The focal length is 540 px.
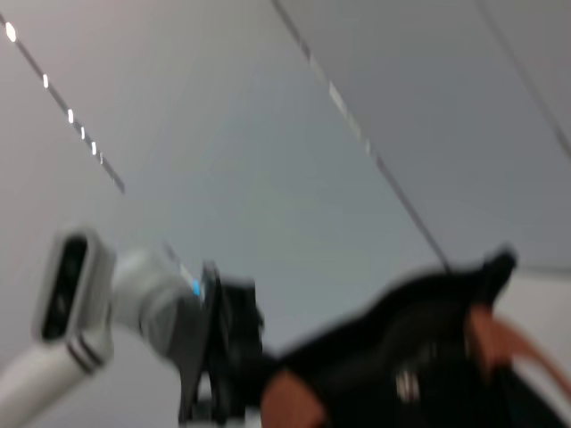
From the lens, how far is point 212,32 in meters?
0.892

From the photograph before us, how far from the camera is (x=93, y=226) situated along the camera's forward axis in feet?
2.745

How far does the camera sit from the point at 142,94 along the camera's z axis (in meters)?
0.859

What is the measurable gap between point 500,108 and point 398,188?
0.330 m

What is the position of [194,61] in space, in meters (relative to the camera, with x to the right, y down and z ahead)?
(-0.157, -0.250, 0.884)

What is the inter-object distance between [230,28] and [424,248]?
1.709ft

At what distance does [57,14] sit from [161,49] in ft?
0.516

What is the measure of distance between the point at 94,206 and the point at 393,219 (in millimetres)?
517

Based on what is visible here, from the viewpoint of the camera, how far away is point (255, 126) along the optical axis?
915mm

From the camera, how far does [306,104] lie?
94.1 centimetres

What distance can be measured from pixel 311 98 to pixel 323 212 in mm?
201

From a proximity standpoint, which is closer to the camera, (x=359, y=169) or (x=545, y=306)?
(x=545, y=306)

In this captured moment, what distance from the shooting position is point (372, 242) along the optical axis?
3.224 ft

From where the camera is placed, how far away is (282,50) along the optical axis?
928mm

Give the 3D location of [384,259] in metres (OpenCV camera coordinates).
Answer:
(0.171, 0.080, 0.991)

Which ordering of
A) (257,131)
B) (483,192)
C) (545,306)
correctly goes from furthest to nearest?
1. (257,131)
2. (483,192)
3. (545,306)

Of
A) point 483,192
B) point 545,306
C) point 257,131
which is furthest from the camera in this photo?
point 257,131

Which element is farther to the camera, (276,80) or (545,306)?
(276,80)

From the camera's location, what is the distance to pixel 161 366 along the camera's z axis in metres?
0.870

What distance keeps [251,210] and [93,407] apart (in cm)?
39.3

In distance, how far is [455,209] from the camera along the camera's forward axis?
2.908ft

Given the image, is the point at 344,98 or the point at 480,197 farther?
the point at 344,98

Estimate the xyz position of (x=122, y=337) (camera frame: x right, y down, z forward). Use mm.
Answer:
(-264, 191, 851)
